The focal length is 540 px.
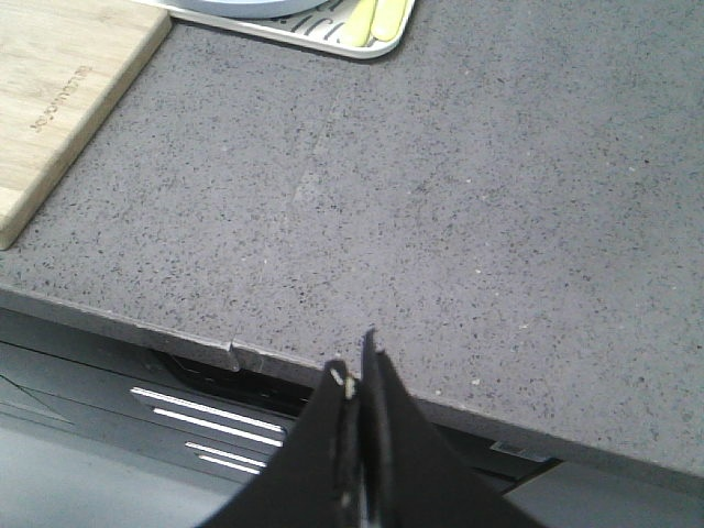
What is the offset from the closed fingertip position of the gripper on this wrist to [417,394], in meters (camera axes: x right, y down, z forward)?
(0.035, 0.048, 0.185)

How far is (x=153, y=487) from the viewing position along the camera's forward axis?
37.33 inches

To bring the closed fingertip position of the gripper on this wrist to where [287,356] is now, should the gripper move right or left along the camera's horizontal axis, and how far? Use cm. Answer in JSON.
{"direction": "left", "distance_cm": 3.8}

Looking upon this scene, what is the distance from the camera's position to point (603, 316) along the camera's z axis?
1.086 ft

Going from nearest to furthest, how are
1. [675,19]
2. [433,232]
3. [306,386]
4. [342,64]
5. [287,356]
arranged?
[287,356], [306,386], [433,232], [342,64], [675,19]

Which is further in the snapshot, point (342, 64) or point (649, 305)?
point (342, 64)

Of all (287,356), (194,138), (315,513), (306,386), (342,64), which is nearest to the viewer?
(315,513)

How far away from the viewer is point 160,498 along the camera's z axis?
941mm

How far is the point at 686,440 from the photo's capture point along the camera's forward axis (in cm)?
29.3

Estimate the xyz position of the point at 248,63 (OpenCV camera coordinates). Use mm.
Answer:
(-82, -153, 442)

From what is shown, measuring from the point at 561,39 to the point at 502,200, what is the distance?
19.3cm

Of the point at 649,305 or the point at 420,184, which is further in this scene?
the point at 420,184

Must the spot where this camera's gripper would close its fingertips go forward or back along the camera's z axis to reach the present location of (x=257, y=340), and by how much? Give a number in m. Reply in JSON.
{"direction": "forward", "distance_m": 0.200}

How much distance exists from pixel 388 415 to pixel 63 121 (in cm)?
38.0

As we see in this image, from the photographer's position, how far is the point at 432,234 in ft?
1.180

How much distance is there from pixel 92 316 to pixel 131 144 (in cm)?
13.5

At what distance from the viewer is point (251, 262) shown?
344mm

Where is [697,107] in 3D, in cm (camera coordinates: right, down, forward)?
(27.6, -11.4, 43.2)

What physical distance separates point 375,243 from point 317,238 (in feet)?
0.126

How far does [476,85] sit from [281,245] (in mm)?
215

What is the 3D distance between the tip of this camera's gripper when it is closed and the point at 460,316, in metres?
0.221

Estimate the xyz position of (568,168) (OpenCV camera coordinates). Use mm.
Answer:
(159, -59, 394)

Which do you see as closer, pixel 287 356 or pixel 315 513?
pixel 315 513

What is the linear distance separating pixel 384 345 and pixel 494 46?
0.292 m

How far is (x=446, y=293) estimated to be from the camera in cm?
33.6

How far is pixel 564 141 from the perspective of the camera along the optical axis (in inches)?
16.05

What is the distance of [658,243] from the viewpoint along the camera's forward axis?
36.0cm
